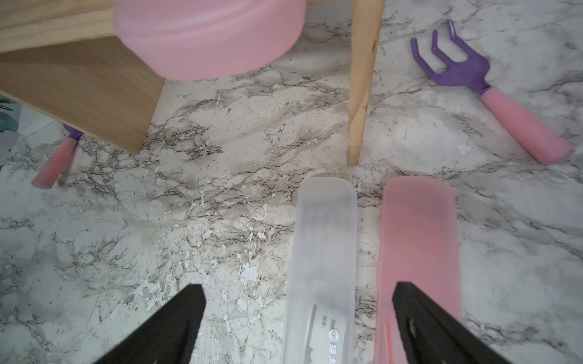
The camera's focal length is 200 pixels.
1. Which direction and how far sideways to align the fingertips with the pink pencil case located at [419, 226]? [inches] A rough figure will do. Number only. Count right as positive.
+6
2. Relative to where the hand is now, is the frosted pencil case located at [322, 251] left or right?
right
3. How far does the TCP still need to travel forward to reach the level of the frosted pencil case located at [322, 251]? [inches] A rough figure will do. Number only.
5
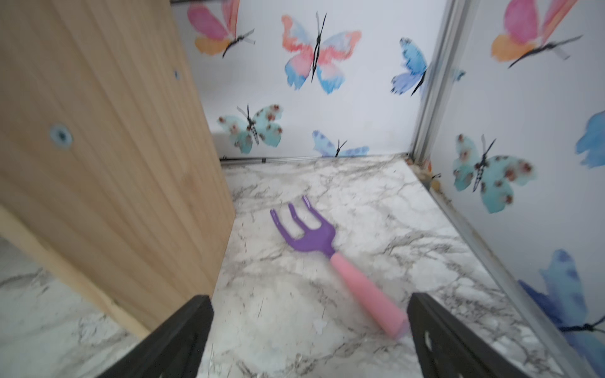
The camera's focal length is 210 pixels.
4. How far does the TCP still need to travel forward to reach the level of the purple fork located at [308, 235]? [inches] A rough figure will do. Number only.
7
